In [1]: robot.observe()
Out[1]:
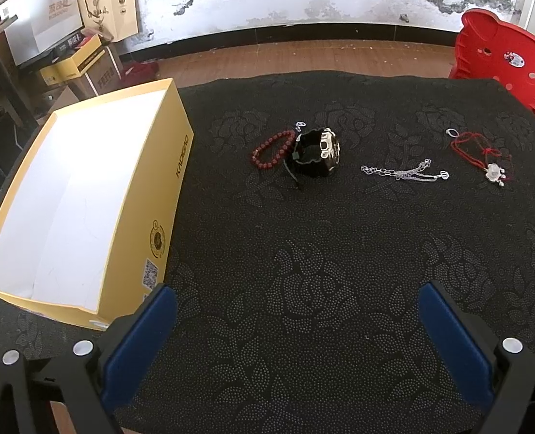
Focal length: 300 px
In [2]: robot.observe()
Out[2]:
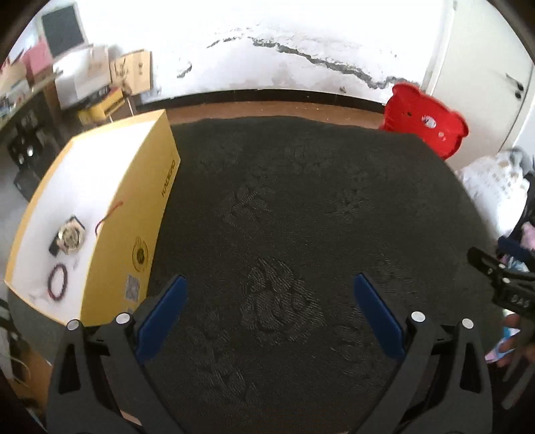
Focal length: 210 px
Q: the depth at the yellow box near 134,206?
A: 7.5 in
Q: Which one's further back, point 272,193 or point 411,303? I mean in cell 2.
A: Point 272,193
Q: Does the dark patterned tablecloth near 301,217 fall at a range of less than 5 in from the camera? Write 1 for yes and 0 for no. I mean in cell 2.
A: 0
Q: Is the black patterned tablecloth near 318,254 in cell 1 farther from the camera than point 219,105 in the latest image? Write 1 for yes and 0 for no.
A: 0
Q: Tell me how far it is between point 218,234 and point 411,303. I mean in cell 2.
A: 10.9 in
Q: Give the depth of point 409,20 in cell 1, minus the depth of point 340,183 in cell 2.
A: 36.7 in
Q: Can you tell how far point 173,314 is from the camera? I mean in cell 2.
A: 3.6 in
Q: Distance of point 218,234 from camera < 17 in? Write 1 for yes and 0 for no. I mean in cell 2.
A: 1
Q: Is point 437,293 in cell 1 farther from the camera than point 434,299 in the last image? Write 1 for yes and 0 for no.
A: 0
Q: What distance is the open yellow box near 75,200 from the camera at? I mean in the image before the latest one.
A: 16.0 in
